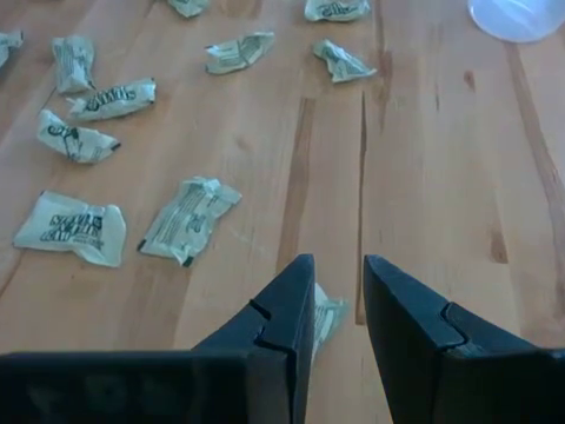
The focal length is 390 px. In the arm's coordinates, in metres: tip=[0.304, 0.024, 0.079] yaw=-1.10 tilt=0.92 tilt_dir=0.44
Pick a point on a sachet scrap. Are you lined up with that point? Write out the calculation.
Sachet scrap: pixel (327, 317)
Going straight down, the gripper lands at: (325, 347)
Offset right in the image ≈ 0.002 m
Offset up in the image ≈ 0.015 m
Image right, in the arm's axes = (cos(yaw), sin(yaw)) = (cos(-1.10), sin(-1.10)) = (0.454, -0.891)
Image up, in the arm's axes = (-sin(yaw), cos(yaw)) = (0.891, 0.454)
Move = offset right × image right + offset up × image up = 0.002 × (0.454, -0.891) + 0.015 × (0.891, 0.454) = (0.014, 0.005) m
Goal = tip + move = (0.304, 0.024) + (0.014, 0.005) = (0.318, 0.029) m
Distance to move = √(0.014² + 0.005²) = 0.015 m
Lined up (within 0.02 m)? 0.015 < 0.02, so yes
